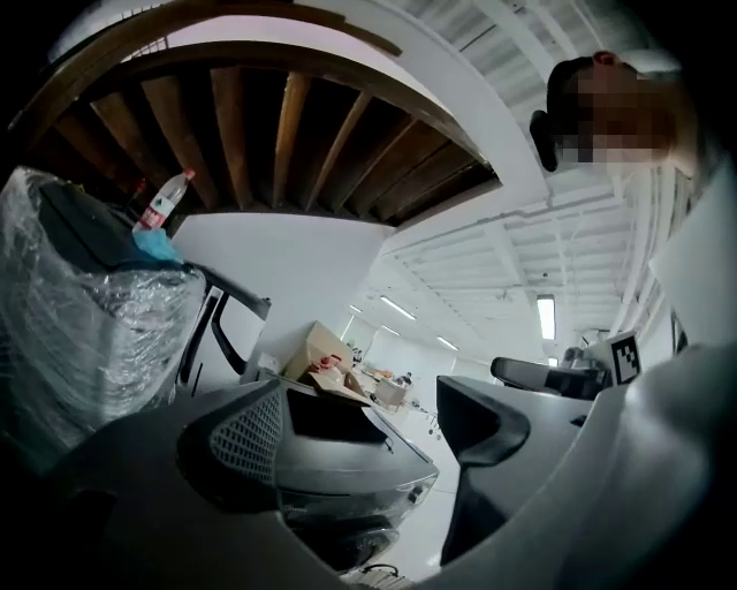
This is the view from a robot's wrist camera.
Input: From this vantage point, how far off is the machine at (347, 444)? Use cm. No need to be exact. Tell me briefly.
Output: From where the picture was taken, the machine at (347, 444) is about 42 centimeters away.
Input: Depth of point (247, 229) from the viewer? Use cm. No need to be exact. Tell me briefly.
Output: Point (247, 229) lies at roughly 127 centimeters from the camera.
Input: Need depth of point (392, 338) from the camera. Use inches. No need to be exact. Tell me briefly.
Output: The z-distance from the camera to point (392, 338) is 274 inches.
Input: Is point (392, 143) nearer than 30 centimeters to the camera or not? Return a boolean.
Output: false
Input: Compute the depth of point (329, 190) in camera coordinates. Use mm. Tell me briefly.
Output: Point (329, 190) has a depth from the camera of 1298 millimeters.
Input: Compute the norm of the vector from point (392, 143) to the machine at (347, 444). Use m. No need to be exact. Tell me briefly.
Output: Taking depth into account, point (392, 143) and the machine at (347, 444) are 1.30 meters apart.
